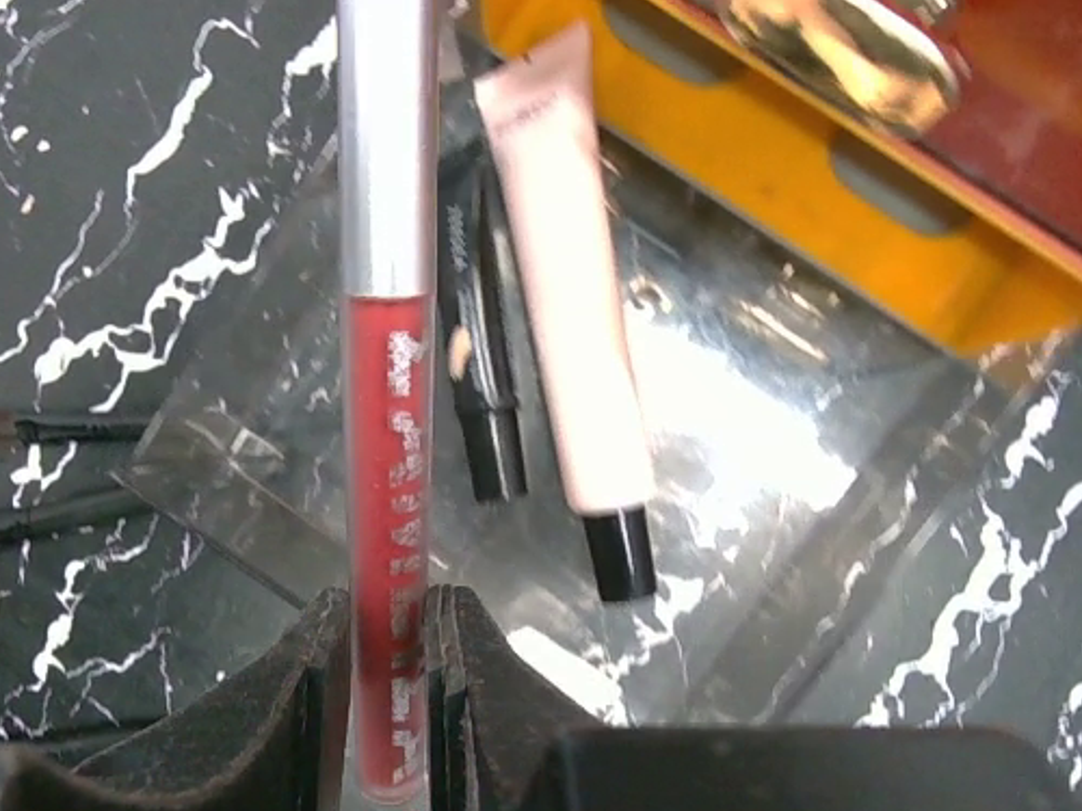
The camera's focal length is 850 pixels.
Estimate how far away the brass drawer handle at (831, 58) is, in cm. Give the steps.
Actual span ≈ 3.1 cm
Endpoints: (764, 58), (957, 58)
Span in the image = 957 − 764 = 193 px
Distance = focal length × actual span / span in the image = 850 × 3.1 / 193 = 13.7 cm
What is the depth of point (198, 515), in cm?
33.7
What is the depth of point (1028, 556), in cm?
30.9
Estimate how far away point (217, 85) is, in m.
0.329
